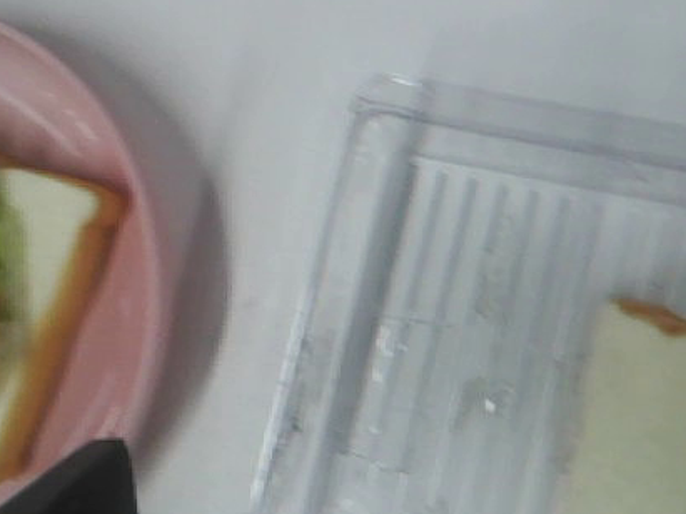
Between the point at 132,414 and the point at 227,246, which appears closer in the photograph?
the point at 132,414

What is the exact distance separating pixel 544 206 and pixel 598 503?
3.91 inches

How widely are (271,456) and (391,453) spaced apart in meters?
0.043

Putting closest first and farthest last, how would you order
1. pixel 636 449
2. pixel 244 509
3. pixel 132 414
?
pixel 636 449 < pixel 132 414 < pixel 244 509

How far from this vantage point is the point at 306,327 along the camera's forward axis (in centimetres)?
29.8

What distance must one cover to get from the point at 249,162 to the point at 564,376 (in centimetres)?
13.4

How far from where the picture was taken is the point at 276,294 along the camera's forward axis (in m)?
0.300

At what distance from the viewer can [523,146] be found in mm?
286

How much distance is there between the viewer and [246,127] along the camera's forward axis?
0.996 feet

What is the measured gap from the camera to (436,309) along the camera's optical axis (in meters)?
0.290

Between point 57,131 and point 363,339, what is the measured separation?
130mm

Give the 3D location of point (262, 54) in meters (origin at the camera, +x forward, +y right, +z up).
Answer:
(0.303, -0.028, 0.072)

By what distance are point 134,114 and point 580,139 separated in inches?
6.29

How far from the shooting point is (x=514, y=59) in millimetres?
287

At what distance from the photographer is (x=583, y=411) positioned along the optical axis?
268 mm

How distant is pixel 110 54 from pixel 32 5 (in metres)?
0.035

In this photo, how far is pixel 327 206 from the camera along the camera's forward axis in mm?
298

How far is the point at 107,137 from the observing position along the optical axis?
0.295 meters

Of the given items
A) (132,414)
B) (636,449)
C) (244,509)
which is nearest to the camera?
(636,449)

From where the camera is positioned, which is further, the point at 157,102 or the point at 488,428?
the point at 157,102

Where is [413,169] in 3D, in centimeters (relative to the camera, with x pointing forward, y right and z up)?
(29.2, 2.5, 3.1)

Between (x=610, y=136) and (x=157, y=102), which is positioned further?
(x=157, y=102)

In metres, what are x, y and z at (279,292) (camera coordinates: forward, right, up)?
(0.300, -0.022, -0.013)
